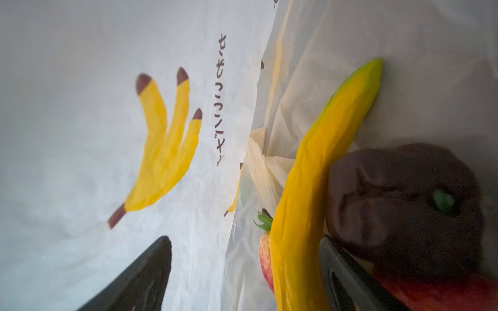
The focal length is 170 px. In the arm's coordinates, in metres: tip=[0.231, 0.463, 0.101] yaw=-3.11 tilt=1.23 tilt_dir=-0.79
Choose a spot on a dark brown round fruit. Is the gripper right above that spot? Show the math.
Dark brown round fruit: at (404, 210)
Spot straight below the gripper: (246, 250)
Gap right in the image ≈ 0.059 m
Gap up in the image ≈ 0.020 m
Image right, in the arm's axes = (cos(yaw), sin(yaw)) = (cos(-3.11), sin(-3.11)) = (-1.000, -0.032)
Image up, in the arm's axes = (-sin(yaw), cos(yaw)) = (0.032, -1.000)
Move = gap right × image right + gap up × image up = 0.059 × (-1.000, -0.032) + 0.020 × (0.032, -1.000) = (-0.058, -0.022) m
New position = tip + move = (0.231, 0.463) + (-0.058, -0.022) = (0.173, 0.441) m
Length of the move = √((-0.058)² + (-0.022)²) = 0.062 m
Lined up (within 0.02 m)? 0.062 ≥ 0.02, so no
